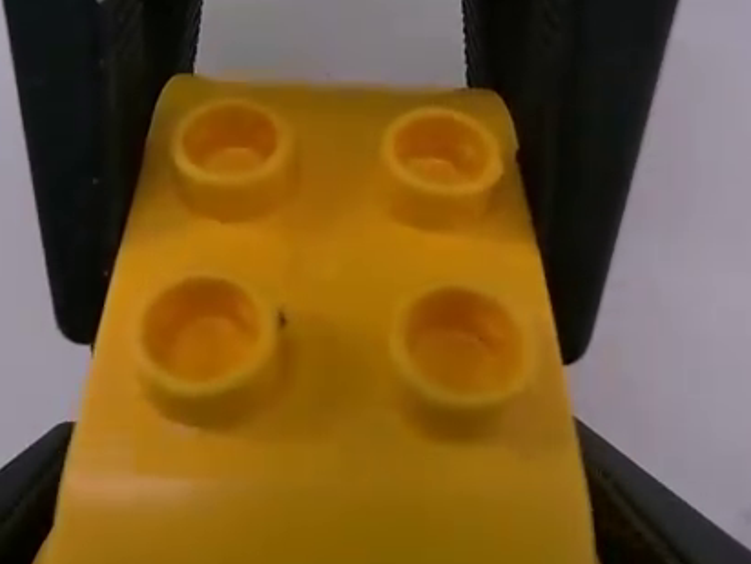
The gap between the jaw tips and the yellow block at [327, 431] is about 3.7 cm.
